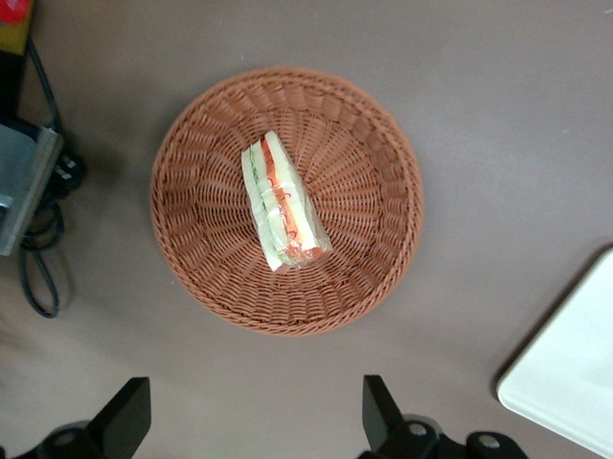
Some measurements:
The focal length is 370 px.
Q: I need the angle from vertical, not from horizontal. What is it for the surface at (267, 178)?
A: ~42°
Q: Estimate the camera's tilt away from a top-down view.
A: ~15°
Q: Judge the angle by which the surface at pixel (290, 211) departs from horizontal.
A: ~42°
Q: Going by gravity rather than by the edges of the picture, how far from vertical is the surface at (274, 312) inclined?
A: ~32°
